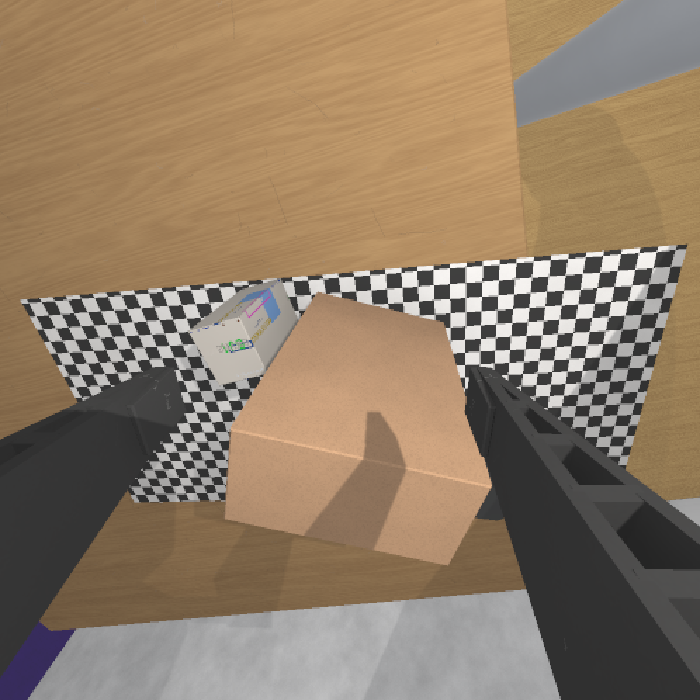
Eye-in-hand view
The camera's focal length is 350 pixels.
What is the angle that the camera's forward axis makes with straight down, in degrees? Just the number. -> 29
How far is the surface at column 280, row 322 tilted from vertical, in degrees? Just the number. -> 0
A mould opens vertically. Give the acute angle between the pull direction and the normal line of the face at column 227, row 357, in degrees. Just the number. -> 0
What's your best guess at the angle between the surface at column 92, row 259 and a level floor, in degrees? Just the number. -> 0
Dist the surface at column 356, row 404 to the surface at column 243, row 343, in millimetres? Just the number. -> 106
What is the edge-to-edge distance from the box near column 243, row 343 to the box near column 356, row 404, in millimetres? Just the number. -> 12
